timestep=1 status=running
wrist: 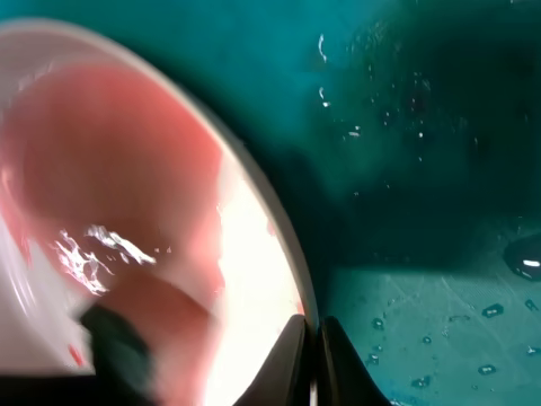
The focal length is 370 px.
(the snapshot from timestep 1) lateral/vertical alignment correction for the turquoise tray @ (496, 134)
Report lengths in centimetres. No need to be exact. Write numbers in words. Right four centimetres and up five centimetres
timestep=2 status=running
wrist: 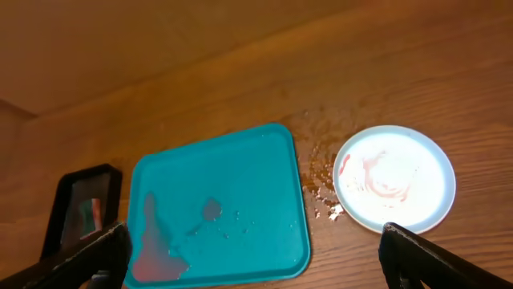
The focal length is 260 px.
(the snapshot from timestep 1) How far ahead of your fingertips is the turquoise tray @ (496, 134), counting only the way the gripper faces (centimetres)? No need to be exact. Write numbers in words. One centimetre
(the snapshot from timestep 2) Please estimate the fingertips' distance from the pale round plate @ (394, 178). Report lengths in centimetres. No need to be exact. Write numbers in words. Forty-two centimetres
